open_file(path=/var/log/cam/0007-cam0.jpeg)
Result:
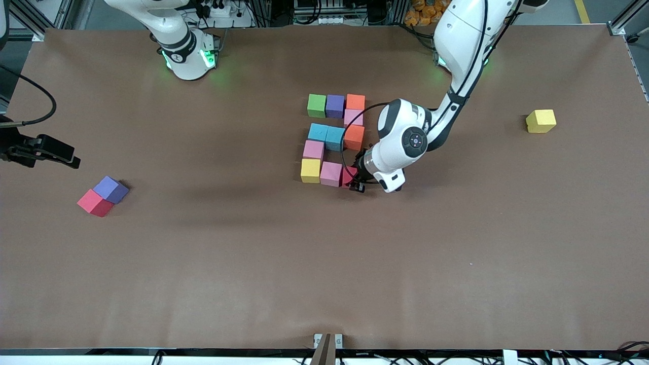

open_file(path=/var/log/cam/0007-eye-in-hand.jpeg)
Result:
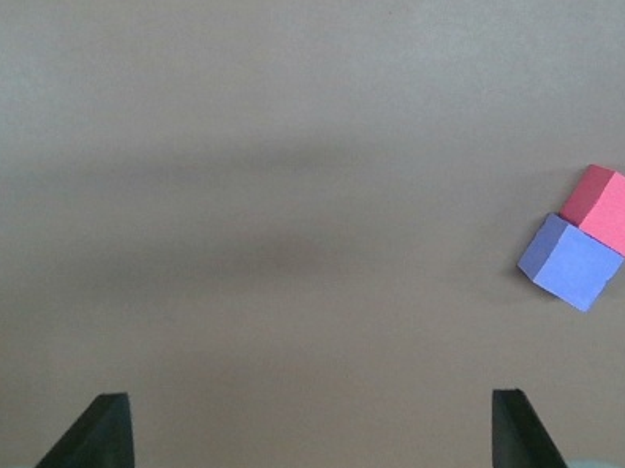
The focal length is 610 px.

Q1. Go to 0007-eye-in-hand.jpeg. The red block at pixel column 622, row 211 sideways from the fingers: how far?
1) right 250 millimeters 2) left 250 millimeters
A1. 1)

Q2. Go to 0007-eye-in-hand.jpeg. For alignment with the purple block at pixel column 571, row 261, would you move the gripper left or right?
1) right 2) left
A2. 1)

